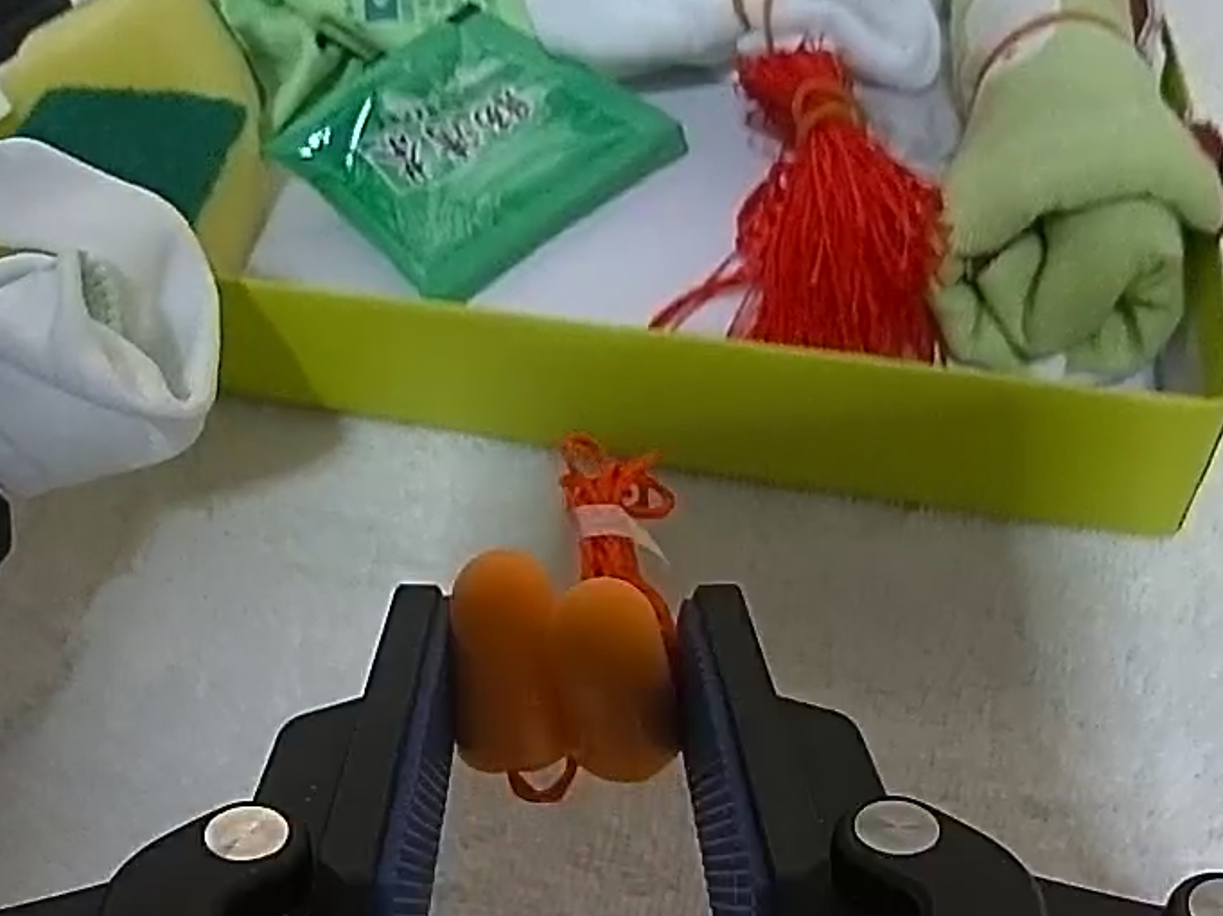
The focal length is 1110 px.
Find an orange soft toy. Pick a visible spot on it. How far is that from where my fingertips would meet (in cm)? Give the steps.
Where the fingertips would meet: at (563, 643), depth ≈ 12.9 cm
Orange soft toy: at (557, 679), depth ≈ 10.9 cm
Forward = object depth − fingertip depth = 10.9 − 12.9 = -2.0 cm
Right of the fingertips ≈ -0.1 cm
Down from the fingertips ≈ -0.2 cm
Total distance = √(forward² + right² + down²) = √((-2.0)² + (-0.1)² + (-0.2)²) = 2.0 cm
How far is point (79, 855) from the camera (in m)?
0.150
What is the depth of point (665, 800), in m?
0.148
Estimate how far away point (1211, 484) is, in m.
0.168
